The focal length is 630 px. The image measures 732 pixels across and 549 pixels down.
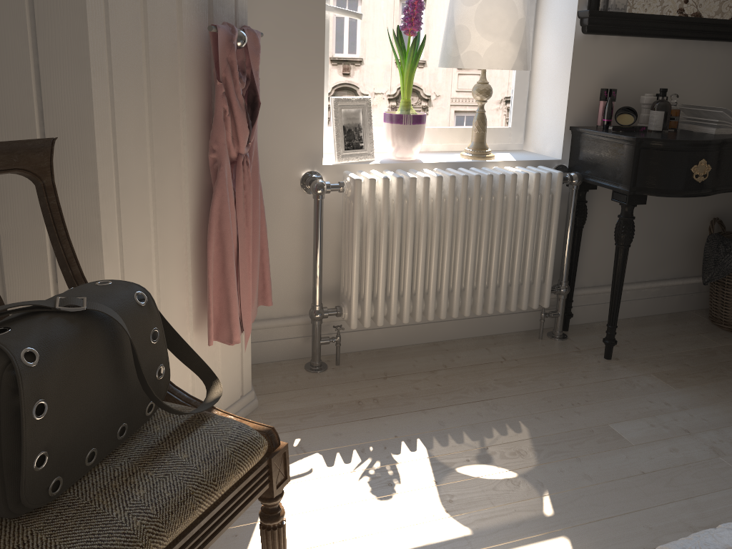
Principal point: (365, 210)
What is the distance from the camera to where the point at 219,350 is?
5.75 feet

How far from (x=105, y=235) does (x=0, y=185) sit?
0.22 meters

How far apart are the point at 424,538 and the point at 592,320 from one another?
1507 millimetres

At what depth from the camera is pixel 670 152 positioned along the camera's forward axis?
6.81ft

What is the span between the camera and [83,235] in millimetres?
1313

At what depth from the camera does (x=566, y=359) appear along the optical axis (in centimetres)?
231

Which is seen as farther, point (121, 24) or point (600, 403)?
point (600, 403)

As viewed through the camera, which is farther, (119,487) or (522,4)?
(522,4)

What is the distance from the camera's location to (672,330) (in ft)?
8.53

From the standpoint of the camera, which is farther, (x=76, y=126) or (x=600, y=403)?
(x=600, y=403)

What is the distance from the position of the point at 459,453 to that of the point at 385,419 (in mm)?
254

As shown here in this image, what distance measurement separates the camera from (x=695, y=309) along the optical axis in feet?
9.29

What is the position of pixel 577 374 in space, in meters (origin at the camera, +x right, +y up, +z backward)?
(0.74, -0.57, -2.20)

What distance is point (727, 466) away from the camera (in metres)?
1.72

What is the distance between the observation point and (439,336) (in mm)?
2418

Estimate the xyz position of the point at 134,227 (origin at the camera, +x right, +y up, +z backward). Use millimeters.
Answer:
(-515, -37, -1405)

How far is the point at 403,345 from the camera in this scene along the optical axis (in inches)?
93.6

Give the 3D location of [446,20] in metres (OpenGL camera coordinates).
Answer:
(0.29, 0.69, -2.28)

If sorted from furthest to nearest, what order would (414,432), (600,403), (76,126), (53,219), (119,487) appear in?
(600,403) → (414,432) → (76,126) → (53,219) → (119,487)

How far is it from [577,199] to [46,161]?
1.91 metres

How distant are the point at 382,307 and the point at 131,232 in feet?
3.21

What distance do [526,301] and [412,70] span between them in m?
0.94

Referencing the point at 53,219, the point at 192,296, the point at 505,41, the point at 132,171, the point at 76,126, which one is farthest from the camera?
the point at 505,41
